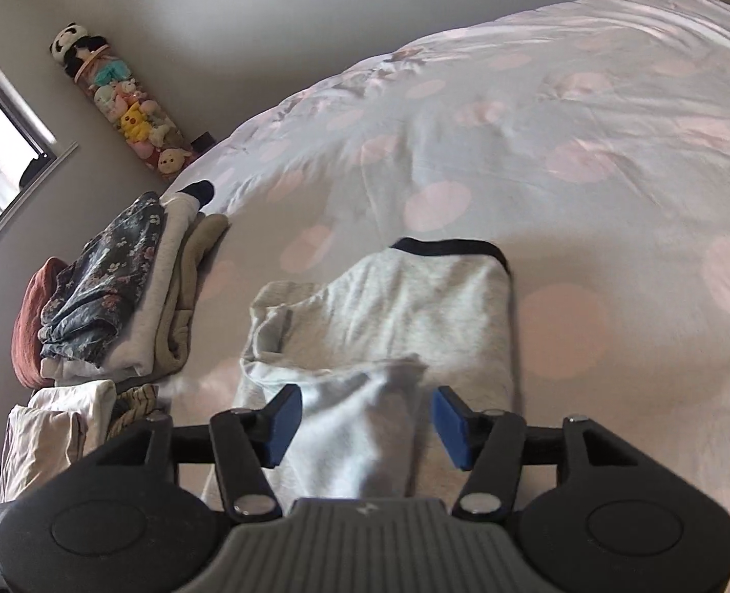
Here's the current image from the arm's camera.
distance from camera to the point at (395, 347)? ~25 centimeters
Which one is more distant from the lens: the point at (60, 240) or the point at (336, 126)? The point at (60, 240)
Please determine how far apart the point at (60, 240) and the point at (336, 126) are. ~151 centimeters
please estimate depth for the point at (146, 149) ~173 centimeters
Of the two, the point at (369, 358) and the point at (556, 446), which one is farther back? The point at (369, 358)
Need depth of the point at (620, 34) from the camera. ~43 centimeters
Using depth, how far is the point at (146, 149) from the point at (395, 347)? ~208 centimeters
